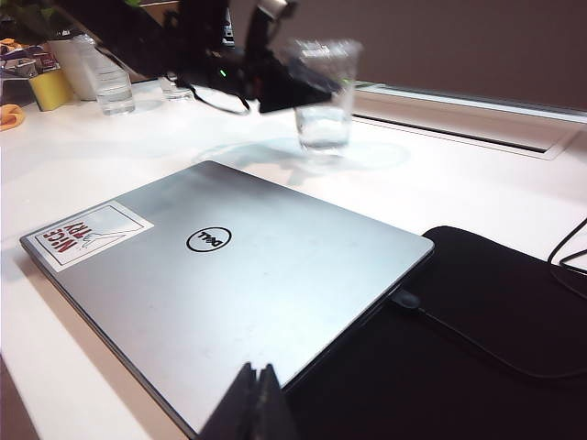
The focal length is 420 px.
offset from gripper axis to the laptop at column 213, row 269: Left: 6.4 cm; down: 12.9 cm.
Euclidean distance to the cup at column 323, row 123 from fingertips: 44.5 cm.
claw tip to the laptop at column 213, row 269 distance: 24.7 cm.
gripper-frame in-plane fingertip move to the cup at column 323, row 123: Right: 3.0 cm; down: 8.6 cm.
